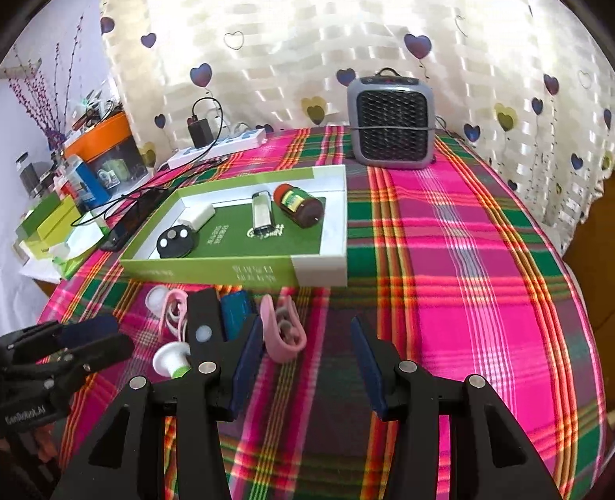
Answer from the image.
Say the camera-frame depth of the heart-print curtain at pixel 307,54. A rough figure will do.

40 cm

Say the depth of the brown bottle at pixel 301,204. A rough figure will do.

22 cm

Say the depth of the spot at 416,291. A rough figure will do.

17 cm

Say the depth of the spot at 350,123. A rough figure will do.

29 cm

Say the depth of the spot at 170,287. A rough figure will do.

22 cm

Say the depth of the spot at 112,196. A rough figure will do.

53 cm

